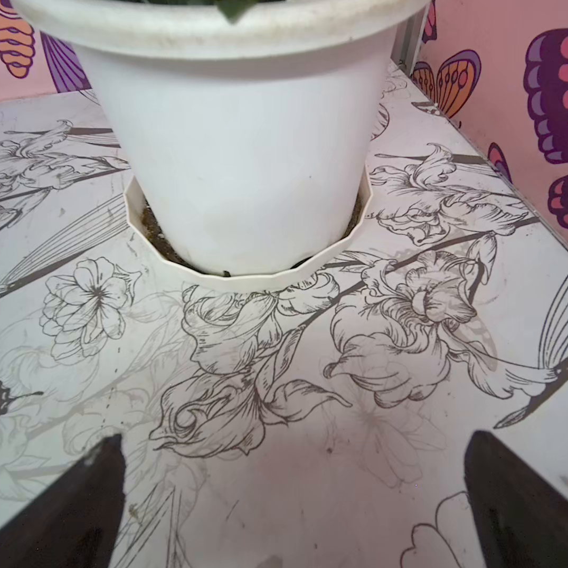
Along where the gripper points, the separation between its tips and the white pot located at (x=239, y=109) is 2.7 inches.
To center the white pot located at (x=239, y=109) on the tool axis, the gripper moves 0.8 inches to the left and 2.9 inches up.
